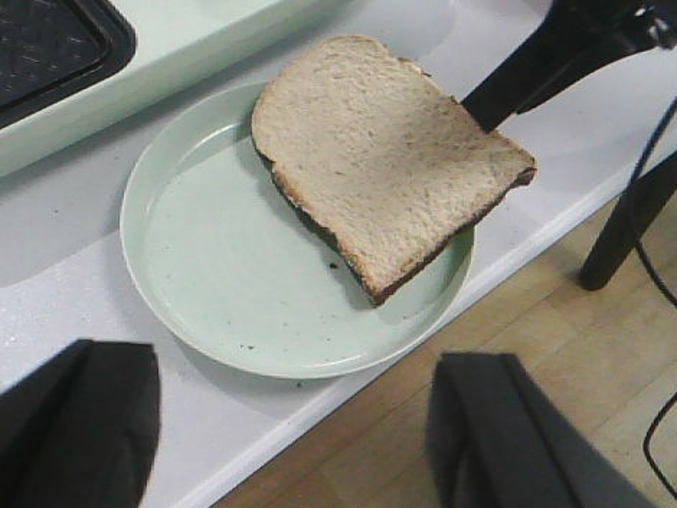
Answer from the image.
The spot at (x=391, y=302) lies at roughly 36.7 cm from the camera.
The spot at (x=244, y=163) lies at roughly 40.3 cm from the camera.
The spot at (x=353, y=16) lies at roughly 47.5 cm from the camera.
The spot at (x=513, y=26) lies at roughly 48.0 cm from the camera.
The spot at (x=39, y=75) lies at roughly 35.7 cm from the camera.
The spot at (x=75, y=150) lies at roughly 40.0 cm from the camera.
